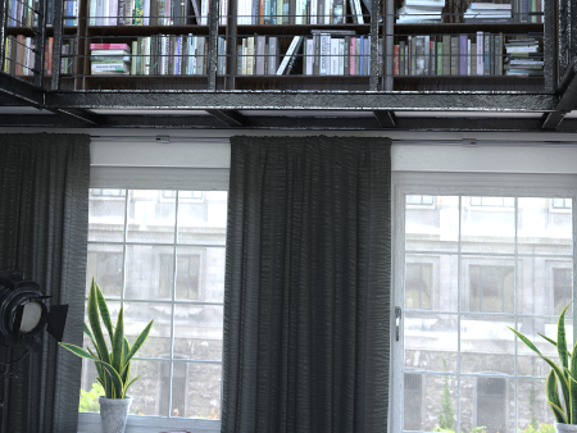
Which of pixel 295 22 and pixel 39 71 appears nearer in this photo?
pixel 39 71

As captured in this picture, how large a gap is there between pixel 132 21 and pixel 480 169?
2190 mm

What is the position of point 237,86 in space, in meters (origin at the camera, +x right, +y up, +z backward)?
(-0.29, 0.75, -6.54)

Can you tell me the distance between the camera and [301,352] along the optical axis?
649 cm

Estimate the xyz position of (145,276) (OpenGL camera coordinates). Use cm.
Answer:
(-87, -36, -692)

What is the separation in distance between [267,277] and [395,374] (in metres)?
0.93

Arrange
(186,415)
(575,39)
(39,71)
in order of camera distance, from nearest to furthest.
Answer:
(575,39) < (39,71) < (186,415)

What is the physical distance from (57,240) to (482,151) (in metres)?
2.54

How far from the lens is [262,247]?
258 inches

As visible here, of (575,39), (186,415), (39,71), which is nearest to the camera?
(575,39)

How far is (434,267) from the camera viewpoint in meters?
6.67

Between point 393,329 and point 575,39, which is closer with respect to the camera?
point 575,39

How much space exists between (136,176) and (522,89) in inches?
92.9

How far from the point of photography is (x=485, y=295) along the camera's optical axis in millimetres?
6624

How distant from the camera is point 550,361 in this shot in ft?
20.8

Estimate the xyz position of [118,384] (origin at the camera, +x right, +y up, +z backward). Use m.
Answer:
(-0.99, -0.97, -6.69)

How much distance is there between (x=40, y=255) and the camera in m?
6.74

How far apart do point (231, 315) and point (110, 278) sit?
0.85m

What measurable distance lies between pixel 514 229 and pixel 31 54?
9.88 feet

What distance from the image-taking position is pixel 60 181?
22.2 feet

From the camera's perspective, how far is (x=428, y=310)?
6.67m

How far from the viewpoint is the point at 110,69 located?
6586 millimetres
